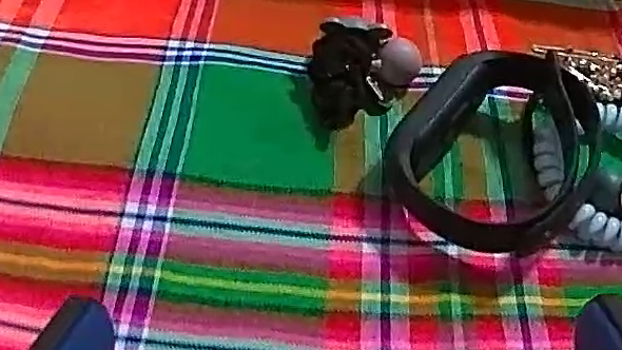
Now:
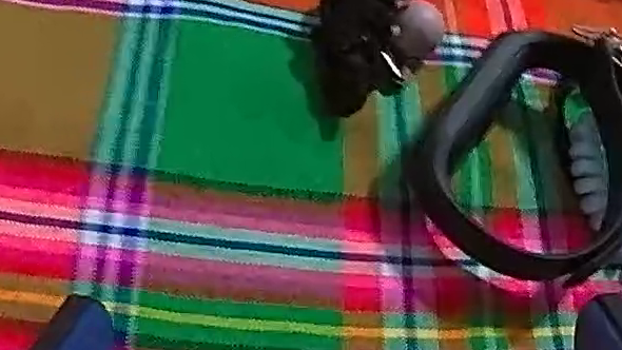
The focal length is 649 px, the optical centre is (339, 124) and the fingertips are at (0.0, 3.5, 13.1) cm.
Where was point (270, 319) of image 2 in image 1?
[266, 283]
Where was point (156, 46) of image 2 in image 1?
[186, 85]
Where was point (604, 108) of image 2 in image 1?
[559, 110]
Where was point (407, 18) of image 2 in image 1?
[387, 52]
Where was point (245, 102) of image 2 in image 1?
[256, 125]
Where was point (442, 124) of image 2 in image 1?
[406, 128]
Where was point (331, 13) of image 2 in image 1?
[320, 50]
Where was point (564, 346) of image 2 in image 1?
[528, 311]
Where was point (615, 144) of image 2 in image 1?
[567, 138]
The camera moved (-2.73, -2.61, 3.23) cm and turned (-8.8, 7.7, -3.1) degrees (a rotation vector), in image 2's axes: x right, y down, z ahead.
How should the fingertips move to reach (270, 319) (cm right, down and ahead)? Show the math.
In image 1: (266, 283)
Lens distortion: small
With the camera's turn undone = (266, 283) rotated by (8.8, -7.7, 3.1) degrees = (173, 176)
Shift in y = 176 - 319 = -143 px
Pixels from centre = 176 - 124 = 52 px
Depth = (focal length * move down - pixels from centre * move ahead) / shift = (649 * (-2.61) - 52 * 3.23) / (-143) = (-1693.89 - 167.96) / (-143) = -1861.85 / (-143) = 13.0 cm
Right of the camera ~ -1.4 cm
Down from the camera ~ 4.1 cm
From the fingertips = (right, down, depth) - fingertips = (-1.4, 4.1, 13.0) - (0.0, 3.5, 13.1) = (-1.4, 0.6, -0.1) cm
Between the fingers? yes
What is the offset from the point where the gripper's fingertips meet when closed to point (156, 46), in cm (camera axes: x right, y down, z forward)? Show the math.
In image 1: (186, 85)
Lens distortion: small
With the camera's turn undone = (186, 85) rotated by (8.8, -7.7, 3.1) degrees = (91, -32)
Shift in y = -32 - 46 = -78 px
Pixels from centre = -32 - 124 = -156 px
Depth = (focal length * move down - pixels from centre * move ahead) / shift = (649 * (-2.61) - (-156) * 3.23) / (-78) = (-1693.89 - (-503.88)) / (-78) = -1190.01 / (-78) = 15.3 cm
Right of the camera ~ -4.5 cm
Down from the camera ~ -1.9 cm
From the fingertips = (right, down, depth) - fingertips = (-4.5, -1.9, 15.3) - (0.0, 3.5, 13.1) = (-4.5, -5.4, 2.2) cm
Between the fingers? no
